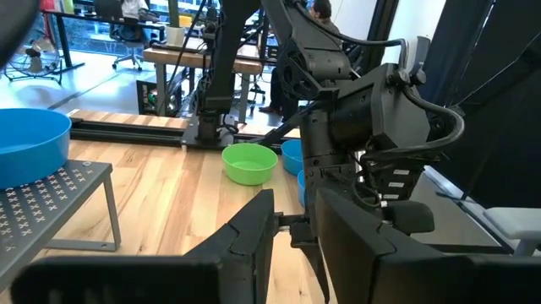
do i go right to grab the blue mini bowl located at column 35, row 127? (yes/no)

No.

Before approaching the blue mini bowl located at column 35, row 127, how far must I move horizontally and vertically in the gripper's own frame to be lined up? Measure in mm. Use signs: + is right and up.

(-300, -27)

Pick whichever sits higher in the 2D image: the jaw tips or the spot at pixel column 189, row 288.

The jaw tips.

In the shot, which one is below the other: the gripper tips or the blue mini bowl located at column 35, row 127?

The gripper tips.

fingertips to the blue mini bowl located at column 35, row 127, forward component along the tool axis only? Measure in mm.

223

